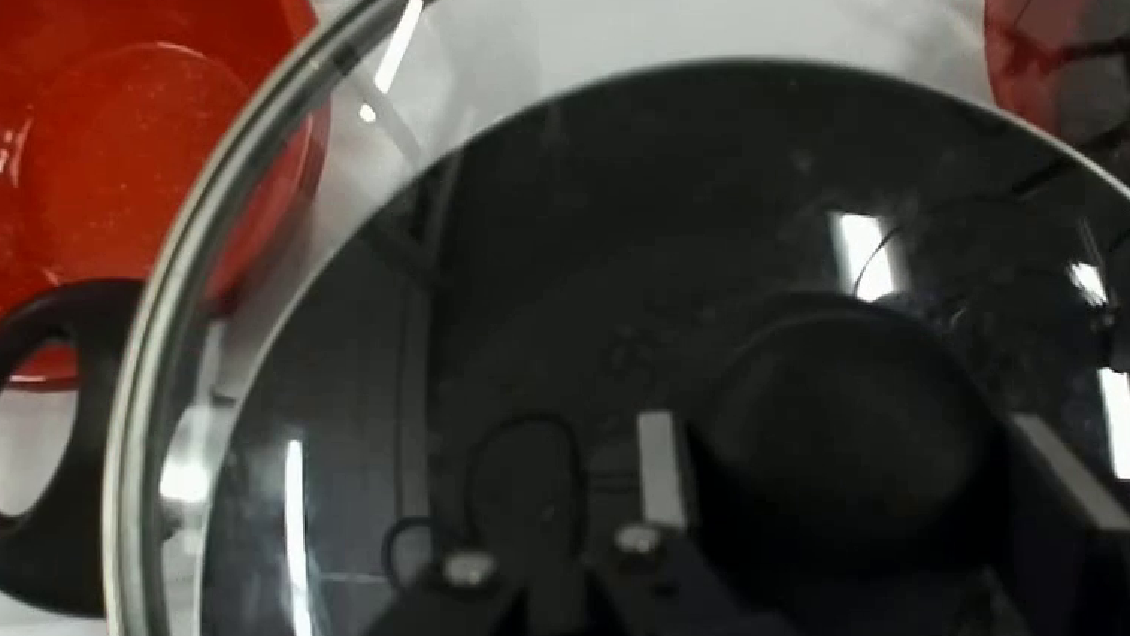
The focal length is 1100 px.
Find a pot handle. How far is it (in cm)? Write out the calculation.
Location: (30, 551)
Endpoints: (9, 595), (42, 295)
Apparent span = √((42 − 9)² + (595 − 295)²) = 302 px
Physical span ≈ 7.3 cm
Depth = focal length × physical span ÷ apparent span = 1100 × 7.3 ÷ 302 = 26.6 cm
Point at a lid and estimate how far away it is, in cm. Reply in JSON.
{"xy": [814, 141], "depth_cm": 22.5}
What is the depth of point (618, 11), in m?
0.234
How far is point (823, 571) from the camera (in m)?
0.156
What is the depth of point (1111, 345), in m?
0.218
